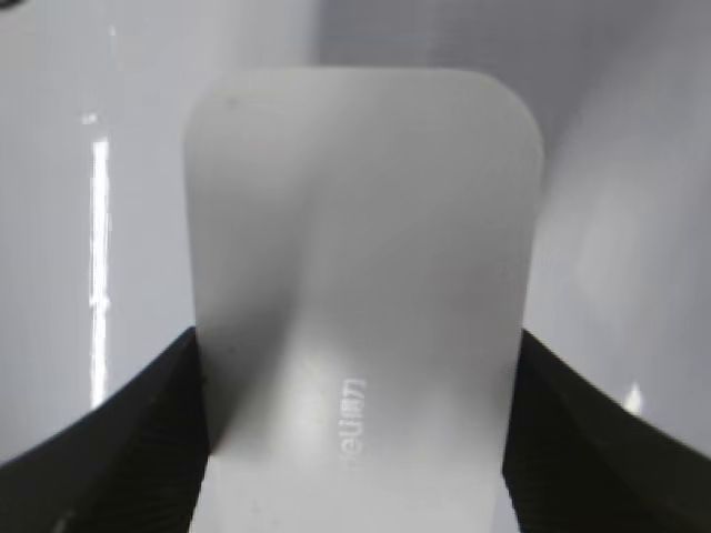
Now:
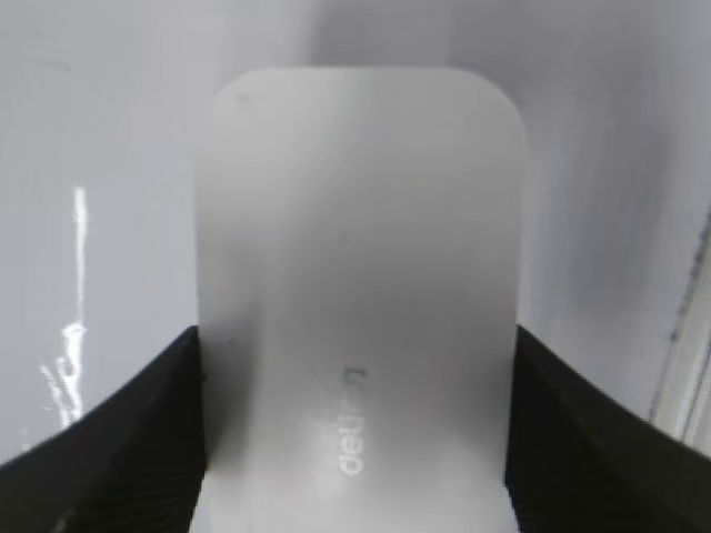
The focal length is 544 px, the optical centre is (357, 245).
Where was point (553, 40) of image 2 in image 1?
out of view
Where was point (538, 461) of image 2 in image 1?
on the gripper
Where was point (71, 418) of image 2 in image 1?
[207, 7]
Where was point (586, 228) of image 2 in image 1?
out of view
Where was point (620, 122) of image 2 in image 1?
out of view
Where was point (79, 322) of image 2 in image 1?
out of view
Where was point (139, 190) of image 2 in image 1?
out of view
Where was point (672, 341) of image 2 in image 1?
out of view
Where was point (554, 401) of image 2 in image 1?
on the gripper
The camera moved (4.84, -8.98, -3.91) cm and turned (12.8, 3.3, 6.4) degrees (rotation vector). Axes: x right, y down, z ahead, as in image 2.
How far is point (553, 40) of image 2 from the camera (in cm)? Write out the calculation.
Match in image 1: out of view, so can't triangulate
Depth: about 16.7 cm
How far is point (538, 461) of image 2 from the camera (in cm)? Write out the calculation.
Match in image 1: it moves with the camera, so can't triangulate
Depth: about 9.3 cm
